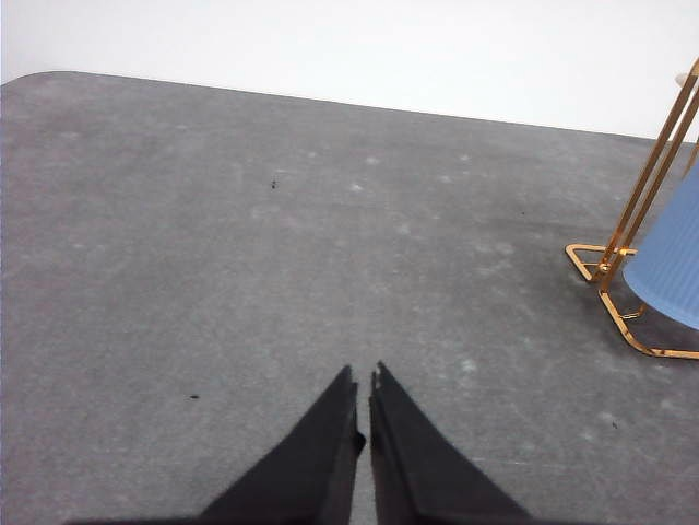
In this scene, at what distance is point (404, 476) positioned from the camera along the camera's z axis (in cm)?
7.8

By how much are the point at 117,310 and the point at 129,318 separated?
0.036 ft

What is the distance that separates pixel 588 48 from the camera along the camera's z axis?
0.658m

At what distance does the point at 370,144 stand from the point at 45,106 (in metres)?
0.363

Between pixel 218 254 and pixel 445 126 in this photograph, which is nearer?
pixel 218 254

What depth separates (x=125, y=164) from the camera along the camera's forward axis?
1.491 feet

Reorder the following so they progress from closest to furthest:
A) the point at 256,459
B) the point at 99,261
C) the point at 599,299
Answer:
the point at 256,459, the point at 99,261, the point at 599,299

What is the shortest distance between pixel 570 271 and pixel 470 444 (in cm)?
20.2

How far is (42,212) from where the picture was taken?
0.371 meters

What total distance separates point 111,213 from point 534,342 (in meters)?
0.320

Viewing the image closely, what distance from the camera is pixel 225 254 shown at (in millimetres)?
355

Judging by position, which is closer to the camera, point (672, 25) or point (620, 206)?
point (620, 206)

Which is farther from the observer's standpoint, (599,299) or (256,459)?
(599,299)

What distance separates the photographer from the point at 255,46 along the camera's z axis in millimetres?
659

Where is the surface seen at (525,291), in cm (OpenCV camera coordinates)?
(11.8, 2.2, 36.3)

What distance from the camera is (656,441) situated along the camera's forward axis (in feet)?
0.855

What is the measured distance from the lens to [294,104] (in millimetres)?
668

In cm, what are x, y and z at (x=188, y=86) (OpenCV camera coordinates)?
(-23.7, -23.6, 67.4)

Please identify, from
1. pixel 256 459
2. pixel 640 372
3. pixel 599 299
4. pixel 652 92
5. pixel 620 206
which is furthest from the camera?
pixel 652 92

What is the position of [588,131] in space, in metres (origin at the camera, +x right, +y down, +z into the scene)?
(0.323, -0.187, 0.719)

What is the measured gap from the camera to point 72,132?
502mm

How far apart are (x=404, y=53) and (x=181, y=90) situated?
298 millimetres

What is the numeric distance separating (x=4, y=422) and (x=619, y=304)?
1.234 ft
